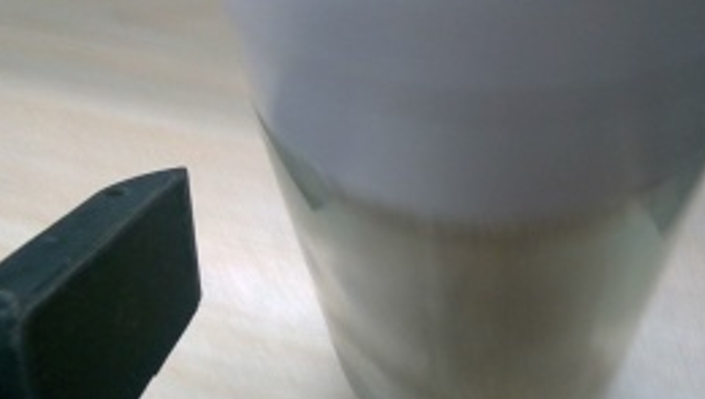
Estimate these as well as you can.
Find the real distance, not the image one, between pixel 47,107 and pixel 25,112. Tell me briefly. The estimated distance from pixel 25,112 to pixel 47,107 is 0.7cm.
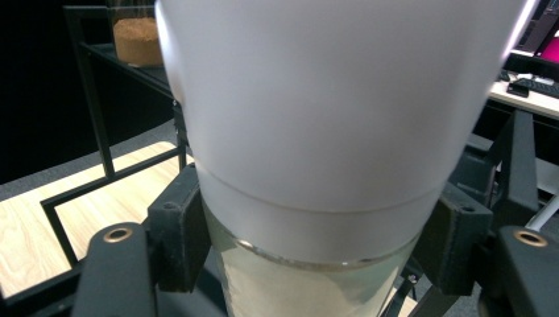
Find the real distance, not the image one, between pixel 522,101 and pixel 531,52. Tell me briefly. The estimated distance from pixel 531,52 to pixel 522,101 is 119.0cm.
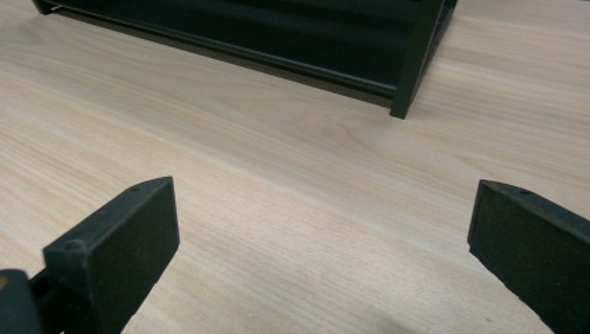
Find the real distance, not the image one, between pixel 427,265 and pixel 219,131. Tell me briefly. The estimated distance from pixel 219,131 to pixel 427,265 is 14.9cm.
